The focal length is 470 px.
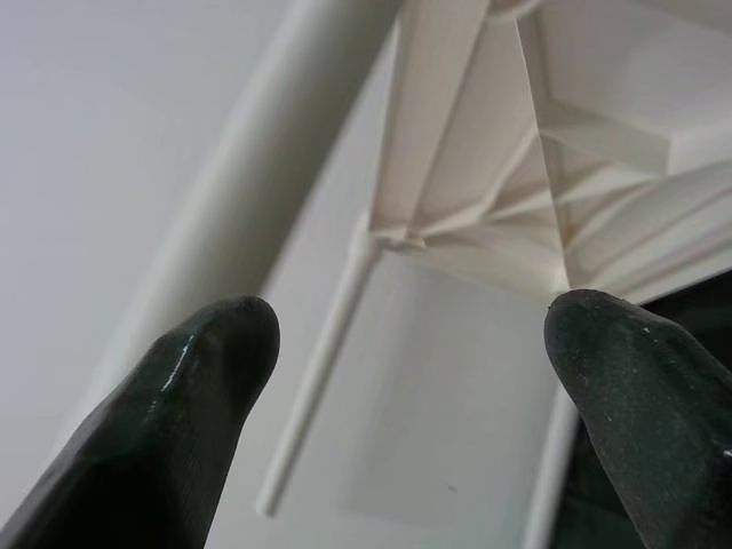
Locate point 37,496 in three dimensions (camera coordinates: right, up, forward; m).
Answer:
(-0.039, -0.026, 0.054)

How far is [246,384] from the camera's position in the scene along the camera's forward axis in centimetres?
8.8

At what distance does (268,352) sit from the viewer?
9.7cm

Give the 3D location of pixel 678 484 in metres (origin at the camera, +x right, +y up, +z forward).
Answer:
(0.043, -0.030, 0.065)

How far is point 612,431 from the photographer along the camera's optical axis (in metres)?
0.080

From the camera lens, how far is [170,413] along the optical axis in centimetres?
6.1

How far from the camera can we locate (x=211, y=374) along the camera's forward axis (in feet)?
0.236

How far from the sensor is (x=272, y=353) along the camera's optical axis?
9.9cm

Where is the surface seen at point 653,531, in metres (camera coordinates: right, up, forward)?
(0.043, -0.040, 0.071)

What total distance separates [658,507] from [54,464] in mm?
84

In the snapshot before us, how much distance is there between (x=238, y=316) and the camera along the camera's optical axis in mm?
86

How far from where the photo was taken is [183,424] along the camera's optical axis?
6.2cm

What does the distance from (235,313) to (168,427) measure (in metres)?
0.029

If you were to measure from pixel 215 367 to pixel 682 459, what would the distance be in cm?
6.9

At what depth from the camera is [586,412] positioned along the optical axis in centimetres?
8.9
